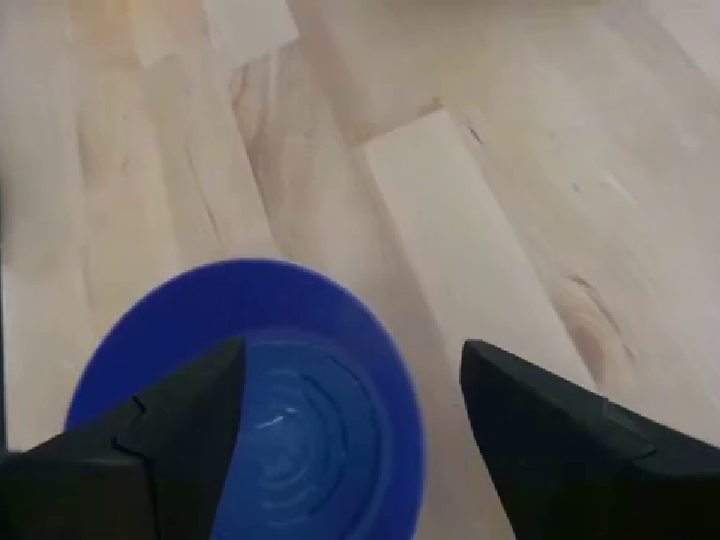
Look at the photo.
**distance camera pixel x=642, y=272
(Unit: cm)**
18.1 centimetres

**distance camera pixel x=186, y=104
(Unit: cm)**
25.5 centimetres

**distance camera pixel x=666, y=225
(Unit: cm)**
18.5 centimetres

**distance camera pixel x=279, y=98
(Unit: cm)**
24.2 centimetres

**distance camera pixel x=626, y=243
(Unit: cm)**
18.6 centimetres

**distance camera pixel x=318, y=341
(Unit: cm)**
19.0 centimetres

